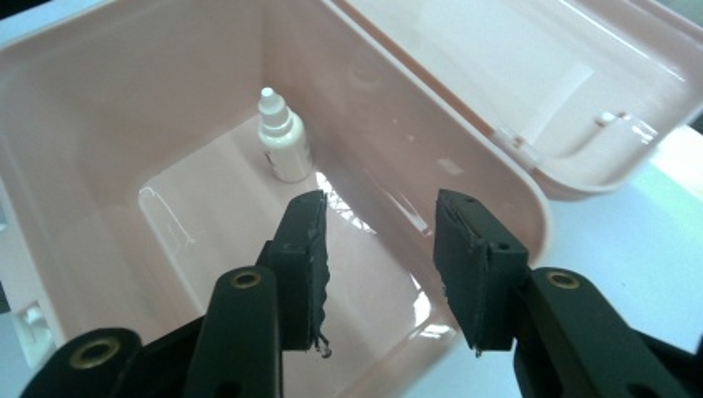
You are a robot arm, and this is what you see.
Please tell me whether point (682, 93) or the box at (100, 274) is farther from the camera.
Point (682, 93).
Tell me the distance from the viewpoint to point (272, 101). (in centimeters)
20.6 cm.
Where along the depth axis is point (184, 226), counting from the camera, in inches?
10.2 in.
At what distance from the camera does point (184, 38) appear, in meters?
0.211 m.
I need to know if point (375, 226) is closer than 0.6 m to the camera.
Yes.
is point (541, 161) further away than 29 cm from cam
No.
